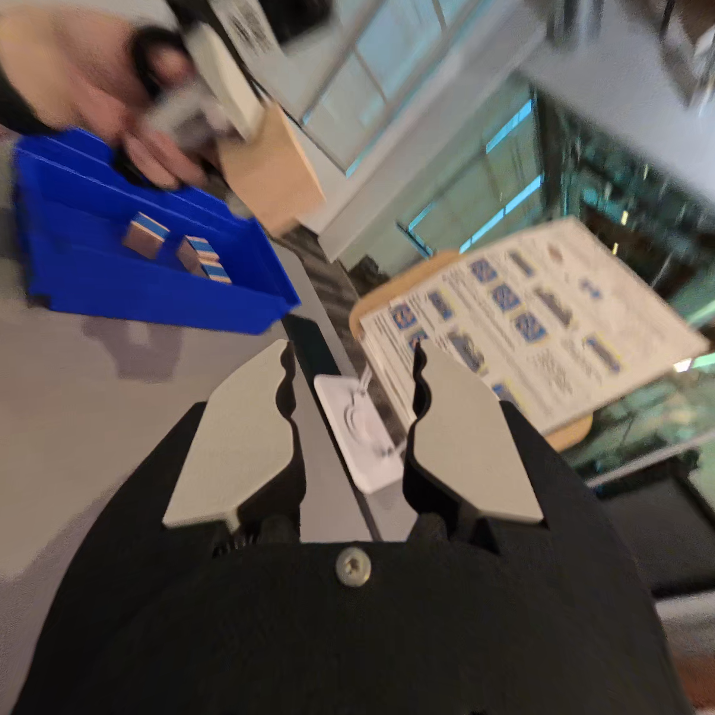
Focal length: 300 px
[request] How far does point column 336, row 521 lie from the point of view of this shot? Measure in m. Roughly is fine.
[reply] about 0.41 m
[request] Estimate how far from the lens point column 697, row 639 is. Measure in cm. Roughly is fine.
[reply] about 260 cm
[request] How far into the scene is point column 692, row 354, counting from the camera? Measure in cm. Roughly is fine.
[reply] about 42 cm
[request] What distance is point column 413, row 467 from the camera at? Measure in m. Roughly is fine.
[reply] about 0.07 m
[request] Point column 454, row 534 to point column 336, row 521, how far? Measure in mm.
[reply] about 394 mm
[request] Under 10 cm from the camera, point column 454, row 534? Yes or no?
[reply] yes
